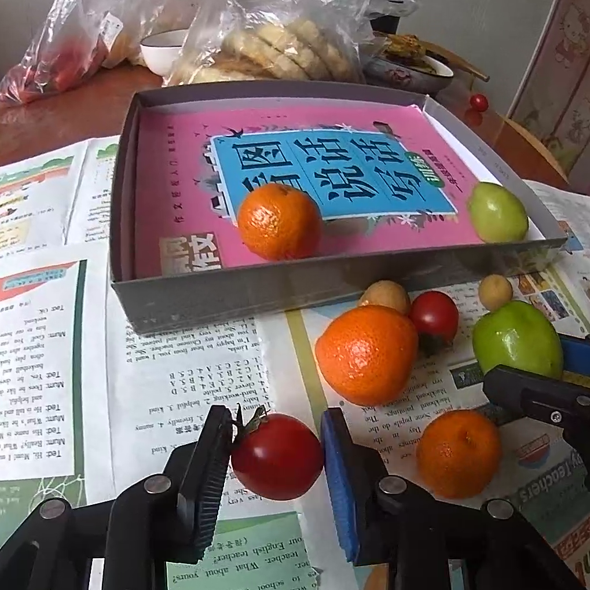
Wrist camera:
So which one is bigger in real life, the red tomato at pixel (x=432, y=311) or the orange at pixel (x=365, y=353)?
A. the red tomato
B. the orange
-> B
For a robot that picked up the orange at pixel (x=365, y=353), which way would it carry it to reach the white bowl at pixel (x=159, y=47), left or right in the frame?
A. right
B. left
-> B
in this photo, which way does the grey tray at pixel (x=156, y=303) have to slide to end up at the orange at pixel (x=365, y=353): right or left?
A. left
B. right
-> B
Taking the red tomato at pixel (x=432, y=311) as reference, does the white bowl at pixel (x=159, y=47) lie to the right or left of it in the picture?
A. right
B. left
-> B
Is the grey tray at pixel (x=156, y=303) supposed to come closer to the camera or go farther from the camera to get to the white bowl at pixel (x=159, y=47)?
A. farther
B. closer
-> A
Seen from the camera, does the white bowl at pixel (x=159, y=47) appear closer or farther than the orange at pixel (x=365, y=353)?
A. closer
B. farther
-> B
